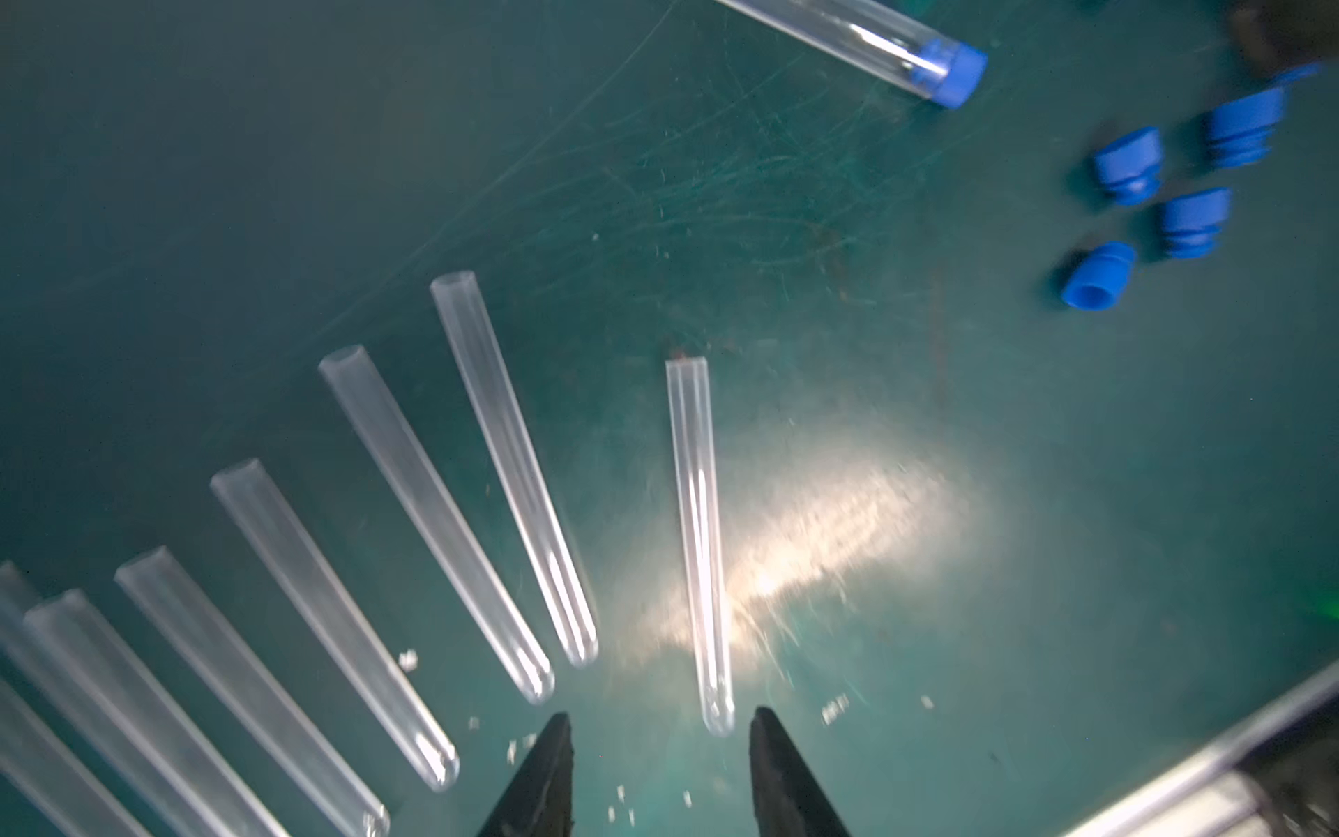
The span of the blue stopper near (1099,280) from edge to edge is 0.019 m.
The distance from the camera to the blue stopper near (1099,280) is 0.176 m.
